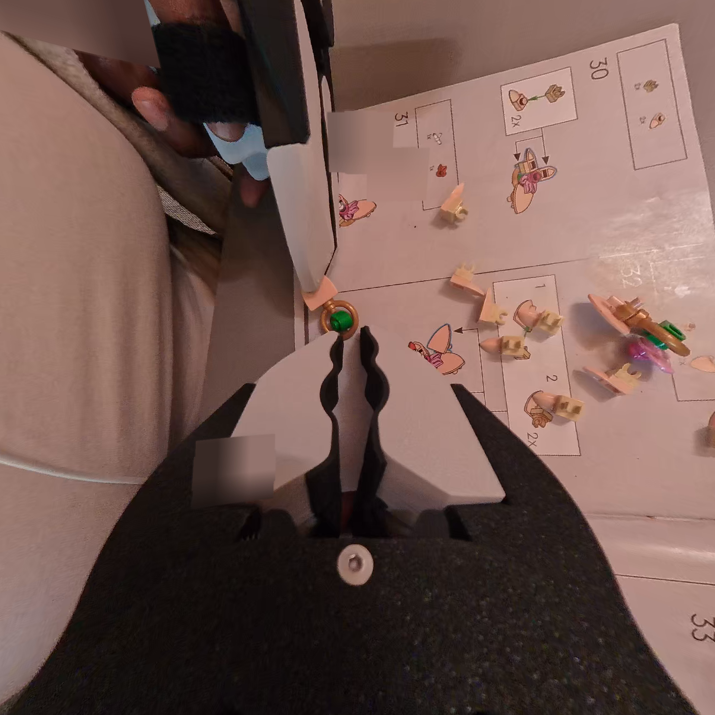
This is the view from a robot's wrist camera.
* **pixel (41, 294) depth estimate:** 97 millimetres
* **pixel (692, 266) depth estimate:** 116 millimetres
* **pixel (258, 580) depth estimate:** 47 millimetres
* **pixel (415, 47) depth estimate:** 156 millimetres
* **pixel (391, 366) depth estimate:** 103 millimetres
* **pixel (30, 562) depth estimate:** 90 millimetres
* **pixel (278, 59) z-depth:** 85 millimetres
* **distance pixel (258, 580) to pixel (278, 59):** 126 millimetres
